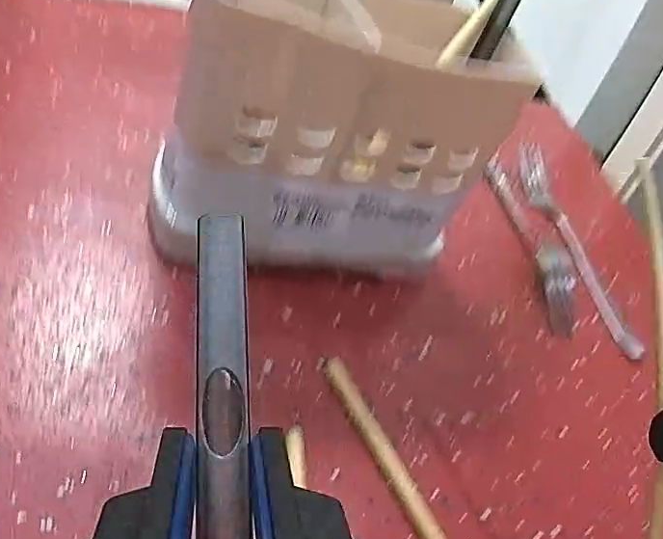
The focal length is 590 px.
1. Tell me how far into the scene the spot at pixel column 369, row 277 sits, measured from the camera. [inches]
12.2 in
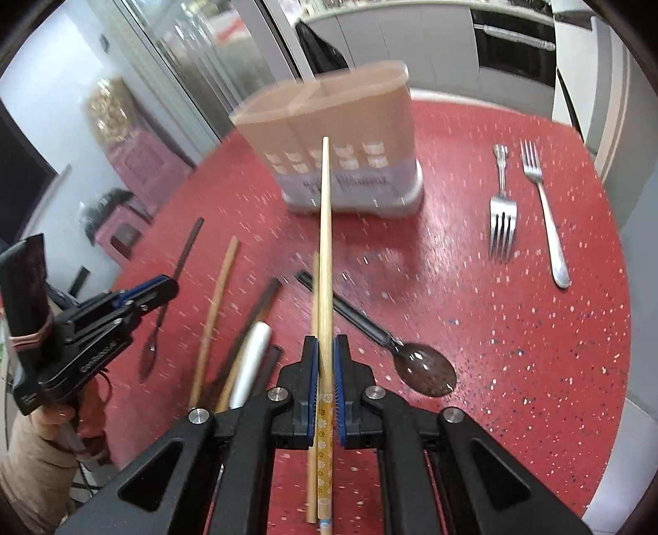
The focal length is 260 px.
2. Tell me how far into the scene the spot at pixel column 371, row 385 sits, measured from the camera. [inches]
3.2 in
